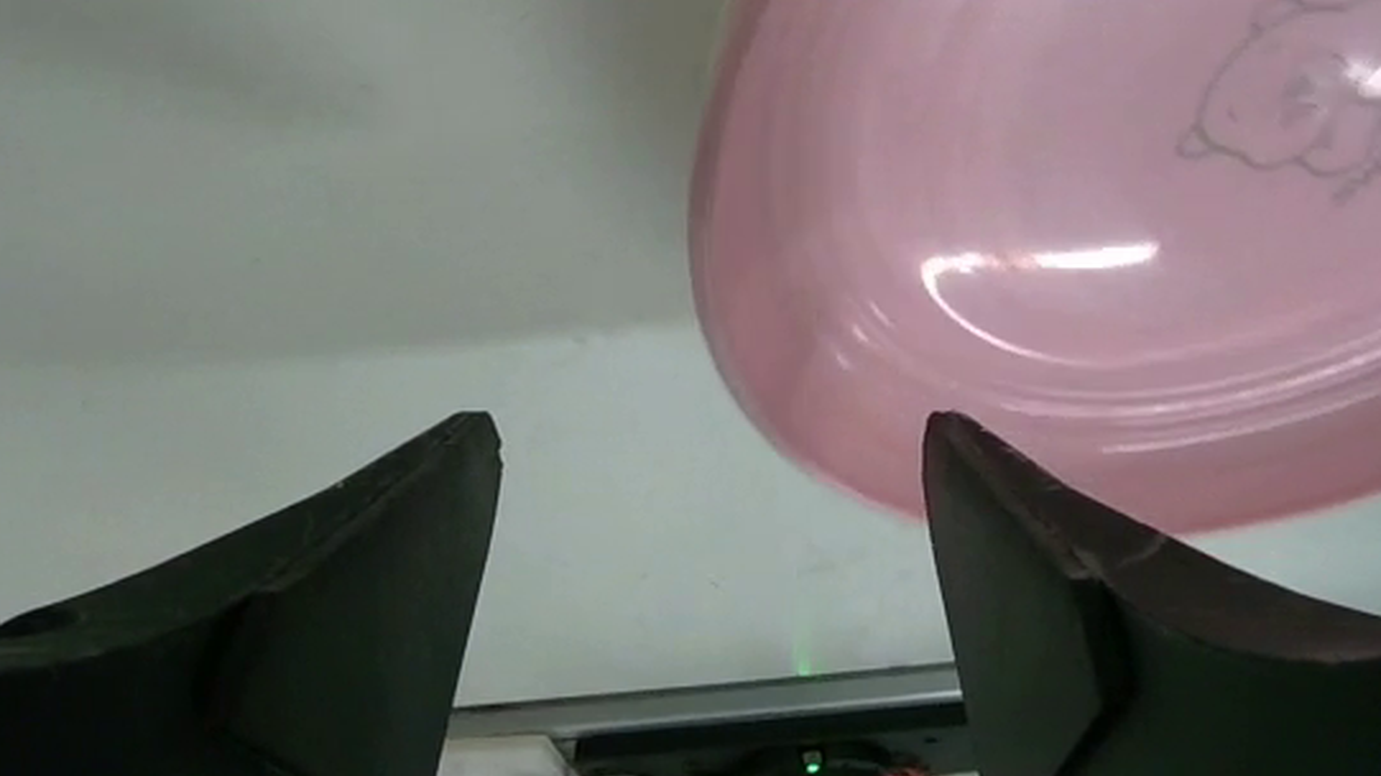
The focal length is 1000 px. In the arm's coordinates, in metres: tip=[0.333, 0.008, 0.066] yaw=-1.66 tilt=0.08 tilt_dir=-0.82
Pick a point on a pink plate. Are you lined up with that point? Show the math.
Pink plate: at (1129, 136)
Where the gripper would land: (695, 213)
Error right in the image ≈ 0.070 m
Error up in the image ≈ 0.023 m
Image right, in the arm's axes = (cos(yaw), sin(yaw)) = (cos(-1.66), sin(-1.66)) = (-0.089, -0.996)
Image up, in the arm's axes = (-sin(yaw), cos(yaw)) = (0.996, -0.089)
Move = error right × image right + error up × image up = 0.070 × (-0.089, -0.996) + 0.023 × (0.996, -0.089) = (0.017, -0.072) m
Target = tip + move = (0.333, 0.008) + (0.017, -0.072) = (0.350, -0.064) m
Length of the move = √(0.017² + (-0.072)²) = 0.074 m
Lined up (within 0.02 m)? 0.074 ≥ 0.02, so no
